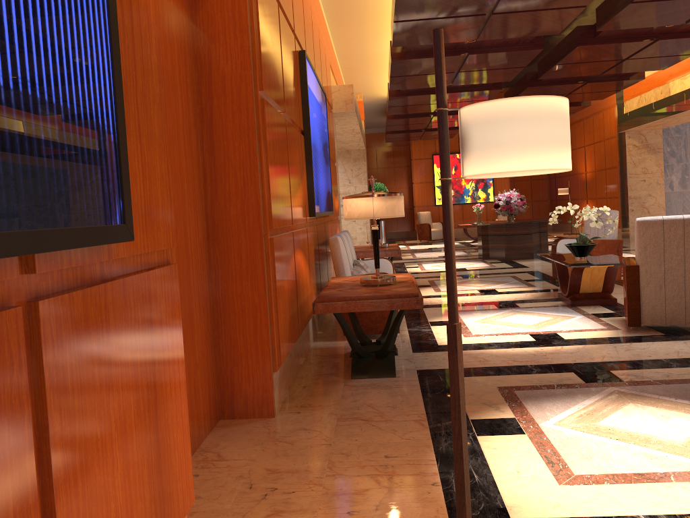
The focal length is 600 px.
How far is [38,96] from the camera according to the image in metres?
1.04

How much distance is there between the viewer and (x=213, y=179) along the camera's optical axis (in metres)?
3.42

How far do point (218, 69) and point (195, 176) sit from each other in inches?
24.9

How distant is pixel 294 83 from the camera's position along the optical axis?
15.7ft

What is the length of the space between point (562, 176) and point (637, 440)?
19012 millimetres

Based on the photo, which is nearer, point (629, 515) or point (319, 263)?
point (629, 515)

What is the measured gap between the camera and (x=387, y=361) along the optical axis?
13.8 feet

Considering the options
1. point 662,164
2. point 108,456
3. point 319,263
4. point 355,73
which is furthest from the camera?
point 662,164

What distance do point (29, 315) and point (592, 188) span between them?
60.4 feet

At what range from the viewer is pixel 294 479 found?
8.66 feet

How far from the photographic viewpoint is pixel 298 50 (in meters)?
5.17

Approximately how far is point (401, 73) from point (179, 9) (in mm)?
6659

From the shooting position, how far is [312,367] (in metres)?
4.53

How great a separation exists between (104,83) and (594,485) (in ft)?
7.61

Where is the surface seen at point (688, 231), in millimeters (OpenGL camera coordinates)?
(2744, 33, -4771)

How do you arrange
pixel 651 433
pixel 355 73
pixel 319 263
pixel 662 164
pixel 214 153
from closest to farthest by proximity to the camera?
pixel 651 433 → pixel 214 153 → pixel 319 263 → pixel 355 73 → pixel 662 164

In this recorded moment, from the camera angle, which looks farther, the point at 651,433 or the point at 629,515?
the point at 651,433

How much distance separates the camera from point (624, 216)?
15.6 m

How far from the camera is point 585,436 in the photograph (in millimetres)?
2917

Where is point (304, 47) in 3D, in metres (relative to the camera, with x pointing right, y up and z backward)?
(-0.38, 1.79, -5.71)

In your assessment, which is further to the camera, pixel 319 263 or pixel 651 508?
pixel 319 263

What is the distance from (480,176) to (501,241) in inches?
408

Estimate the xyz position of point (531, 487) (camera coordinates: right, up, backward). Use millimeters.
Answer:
(762, -1027, -2433)
